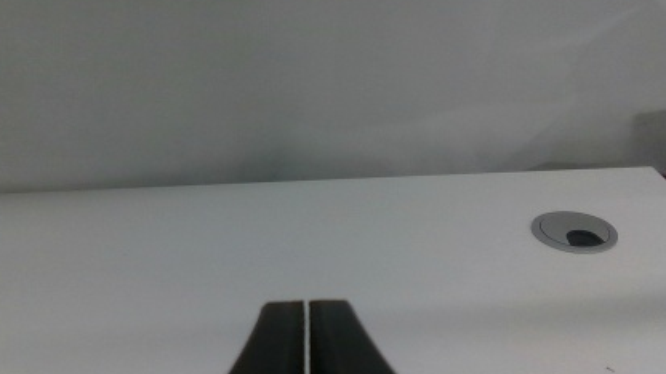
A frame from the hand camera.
The round grey grommet located at column 575, row 232 sits fifty-three centimetres from the camera.
Measured from the camera, the closer of the surface at column 492, row 272 and the surface at column 601, row 51 is the surface at column 492, row 272.
In this image, the depth of the surface at column 184, row 334 is roughly forty-two centimetres.
